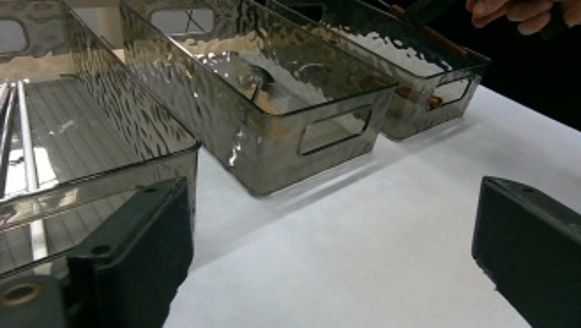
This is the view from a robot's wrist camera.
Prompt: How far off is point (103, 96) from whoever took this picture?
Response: 34.2 cm.

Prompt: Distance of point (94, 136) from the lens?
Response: 32.9 cm.

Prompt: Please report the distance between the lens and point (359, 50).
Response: 41.0 cm.

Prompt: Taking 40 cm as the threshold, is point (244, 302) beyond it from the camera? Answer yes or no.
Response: No.

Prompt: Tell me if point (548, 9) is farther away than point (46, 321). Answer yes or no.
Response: Yes.

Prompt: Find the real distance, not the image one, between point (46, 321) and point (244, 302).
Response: 18.8 cm.

